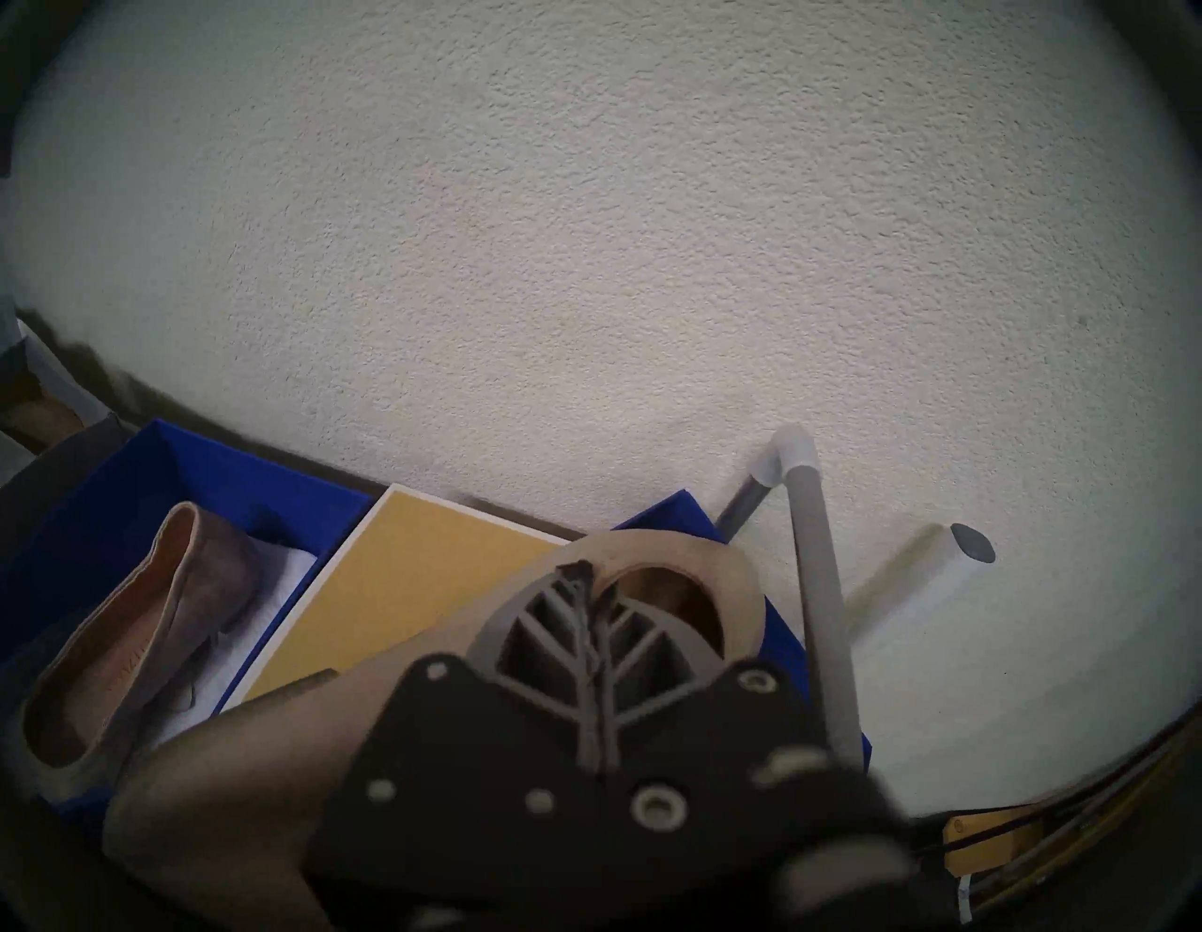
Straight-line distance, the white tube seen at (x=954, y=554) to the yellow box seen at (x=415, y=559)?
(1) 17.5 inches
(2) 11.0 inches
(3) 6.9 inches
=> 2
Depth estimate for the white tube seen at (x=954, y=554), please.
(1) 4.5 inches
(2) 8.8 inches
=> 2
